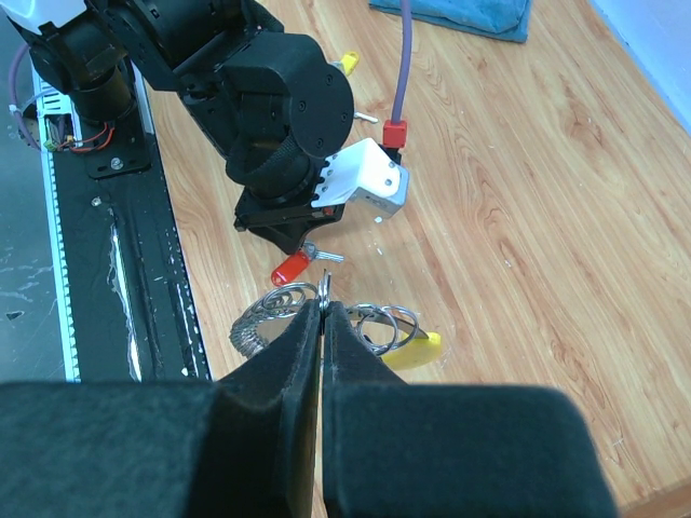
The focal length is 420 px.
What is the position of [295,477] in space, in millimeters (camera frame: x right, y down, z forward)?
(-7, 33, 63)

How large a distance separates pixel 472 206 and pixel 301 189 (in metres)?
0.255

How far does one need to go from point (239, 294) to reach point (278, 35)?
27.3cm

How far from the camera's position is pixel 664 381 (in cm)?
45.7

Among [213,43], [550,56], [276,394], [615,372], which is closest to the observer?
[276,394]

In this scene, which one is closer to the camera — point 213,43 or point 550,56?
point 213,43

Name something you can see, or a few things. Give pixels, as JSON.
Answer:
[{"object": "keyring", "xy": [259, 321]}, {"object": "yellow tag", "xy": [417, 350]}]

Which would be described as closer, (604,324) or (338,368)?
(338,368)

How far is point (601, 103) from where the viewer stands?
604mm

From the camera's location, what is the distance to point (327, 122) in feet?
0.885

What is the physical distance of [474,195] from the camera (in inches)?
20.67

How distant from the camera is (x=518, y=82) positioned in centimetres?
60.4

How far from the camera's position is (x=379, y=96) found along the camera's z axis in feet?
1.874

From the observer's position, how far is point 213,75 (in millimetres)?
267

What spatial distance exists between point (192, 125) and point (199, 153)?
0.044m

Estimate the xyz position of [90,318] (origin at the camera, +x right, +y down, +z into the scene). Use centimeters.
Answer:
(-25.8, 6.4, 42.6)

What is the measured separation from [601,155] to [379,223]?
1.090 feet

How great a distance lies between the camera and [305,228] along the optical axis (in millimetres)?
404
